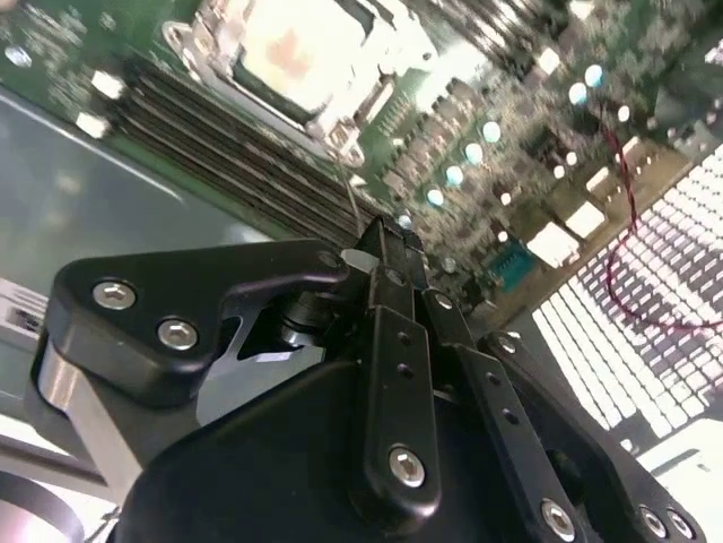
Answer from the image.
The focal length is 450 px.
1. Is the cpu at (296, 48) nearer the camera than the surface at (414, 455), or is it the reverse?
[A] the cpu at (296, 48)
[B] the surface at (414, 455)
B
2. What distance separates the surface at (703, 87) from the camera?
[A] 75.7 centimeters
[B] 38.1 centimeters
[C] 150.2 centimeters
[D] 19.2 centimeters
D
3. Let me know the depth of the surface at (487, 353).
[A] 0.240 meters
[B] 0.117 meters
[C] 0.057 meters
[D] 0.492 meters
B
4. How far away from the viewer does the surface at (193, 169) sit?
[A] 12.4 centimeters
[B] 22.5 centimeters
B
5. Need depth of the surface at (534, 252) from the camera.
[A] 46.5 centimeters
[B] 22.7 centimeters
B
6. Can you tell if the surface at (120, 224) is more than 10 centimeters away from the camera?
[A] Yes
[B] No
A
